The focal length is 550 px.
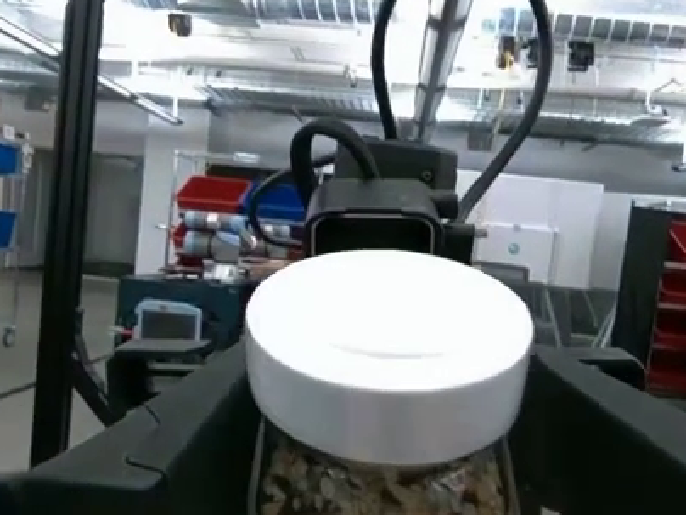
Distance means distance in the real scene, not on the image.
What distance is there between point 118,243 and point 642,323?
14.715ft

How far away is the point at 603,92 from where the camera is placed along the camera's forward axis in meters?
4.327

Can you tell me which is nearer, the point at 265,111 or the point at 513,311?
the point at 513,311

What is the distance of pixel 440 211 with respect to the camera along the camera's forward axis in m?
0.217

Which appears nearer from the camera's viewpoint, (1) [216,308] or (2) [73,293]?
(2) [73,293]

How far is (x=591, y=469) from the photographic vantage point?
79 millimetres

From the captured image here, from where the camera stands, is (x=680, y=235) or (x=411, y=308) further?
(x=680, y=235)

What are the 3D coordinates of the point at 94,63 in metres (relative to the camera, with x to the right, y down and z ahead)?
(-0.303, -0.235, 0.672)

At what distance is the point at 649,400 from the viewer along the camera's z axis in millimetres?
78

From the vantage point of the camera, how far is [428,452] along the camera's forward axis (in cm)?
7.5

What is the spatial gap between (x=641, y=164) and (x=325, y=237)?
5.321m

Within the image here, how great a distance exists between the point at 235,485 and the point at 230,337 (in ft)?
7.982

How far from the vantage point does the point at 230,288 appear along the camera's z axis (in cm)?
243.0

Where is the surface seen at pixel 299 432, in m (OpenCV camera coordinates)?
(-0.006, 0.025, 0.078)

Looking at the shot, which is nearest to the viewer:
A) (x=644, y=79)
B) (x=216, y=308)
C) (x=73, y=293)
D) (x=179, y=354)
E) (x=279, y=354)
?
(x=279, y=354)

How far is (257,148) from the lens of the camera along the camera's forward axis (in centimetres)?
514.2

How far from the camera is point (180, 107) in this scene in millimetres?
5217

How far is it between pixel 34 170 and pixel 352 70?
104.89 inches

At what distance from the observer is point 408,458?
0.075 meters

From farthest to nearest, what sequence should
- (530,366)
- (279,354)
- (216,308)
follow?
(216,308) → (530,366) → (279,354)

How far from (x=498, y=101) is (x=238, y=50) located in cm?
224.6

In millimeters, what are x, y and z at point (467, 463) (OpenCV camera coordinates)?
(19, 31, 82)

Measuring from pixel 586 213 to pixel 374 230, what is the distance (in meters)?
4.812
